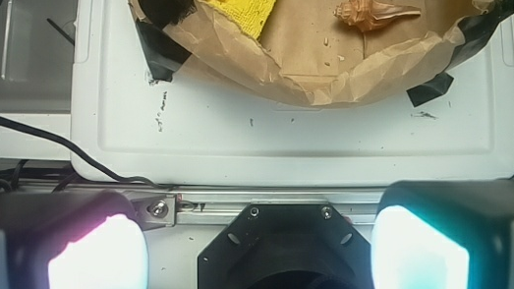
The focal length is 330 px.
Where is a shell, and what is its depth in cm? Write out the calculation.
Location: (371, 12)
Edge pixels: (372, 31), (380, 2)
Size in the image = √((380 - 372)² + (31 - 2)²) = 30 px
Real size ≈ 2.6 cm
Distance from the camera = focal length × real size / size in the image = 330 × 2.6 / 30 = 28.6 cm
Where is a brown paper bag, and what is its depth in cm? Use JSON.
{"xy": [243, 53], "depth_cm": 17.4}
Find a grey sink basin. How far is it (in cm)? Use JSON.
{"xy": [17, 34], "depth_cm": 29.7}
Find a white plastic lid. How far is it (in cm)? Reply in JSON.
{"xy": [291, 139], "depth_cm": 27.9}
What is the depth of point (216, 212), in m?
0.27
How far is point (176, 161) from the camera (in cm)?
27.9
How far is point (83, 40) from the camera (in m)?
0.29
